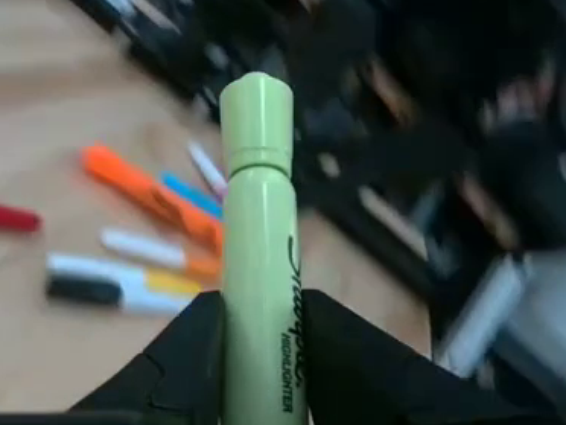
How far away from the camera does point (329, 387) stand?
83 mm

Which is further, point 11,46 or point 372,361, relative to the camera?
point 11,46

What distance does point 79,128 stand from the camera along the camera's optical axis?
1.118ft

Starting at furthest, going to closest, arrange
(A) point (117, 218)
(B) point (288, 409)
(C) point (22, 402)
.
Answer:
(A) point (117, 218), (C) point (22, 402), (B) point (288, 409)

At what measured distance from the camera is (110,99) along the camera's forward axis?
0.40m

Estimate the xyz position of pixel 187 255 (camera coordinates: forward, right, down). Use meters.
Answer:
(0.302, -0.060, 0.027)

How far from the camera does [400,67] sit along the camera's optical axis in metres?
0.21

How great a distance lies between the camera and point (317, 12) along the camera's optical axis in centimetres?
20.1

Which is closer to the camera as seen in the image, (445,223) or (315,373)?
(315,373)

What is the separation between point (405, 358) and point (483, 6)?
16.3 cm

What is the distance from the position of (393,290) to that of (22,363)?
0.39m

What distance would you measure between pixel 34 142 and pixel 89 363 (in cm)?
15.7

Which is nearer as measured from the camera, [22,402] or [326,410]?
[326,410]

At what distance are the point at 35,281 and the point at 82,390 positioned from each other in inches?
2.34

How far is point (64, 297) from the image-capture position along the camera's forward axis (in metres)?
0.22

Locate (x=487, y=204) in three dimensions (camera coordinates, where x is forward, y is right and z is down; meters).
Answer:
(0.222, 0.086, -0.003)

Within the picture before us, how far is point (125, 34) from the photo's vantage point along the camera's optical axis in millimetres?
494

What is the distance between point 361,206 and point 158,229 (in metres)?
0.30

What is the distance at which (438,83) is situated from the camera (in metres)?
0.21

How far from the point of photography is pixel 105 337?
0.23 metres

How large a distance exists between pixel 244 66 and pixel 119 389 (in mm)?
485

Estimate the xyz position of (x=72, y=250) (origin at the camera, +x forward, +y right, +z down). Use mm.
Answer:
(250, -112, 20)

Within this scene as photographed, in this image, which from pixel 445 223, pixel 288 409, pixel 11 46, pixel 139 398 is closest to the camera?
pixel 139 398
